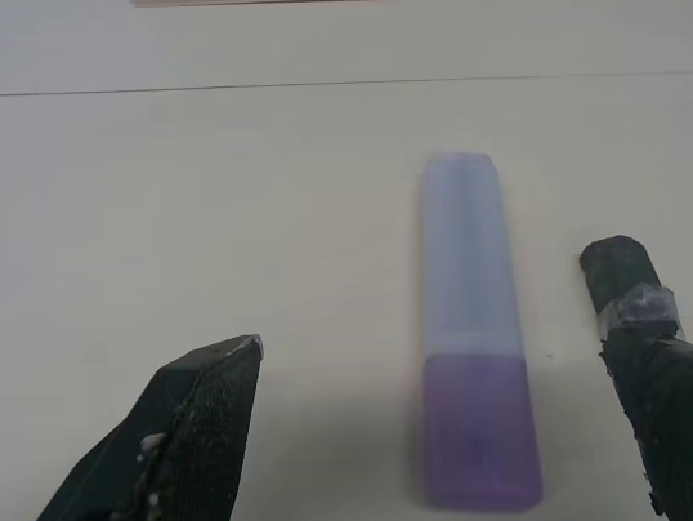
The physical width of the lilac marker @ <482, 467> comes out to 3 centimeters.
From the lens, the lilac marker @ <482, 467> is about 12 centimeters away.
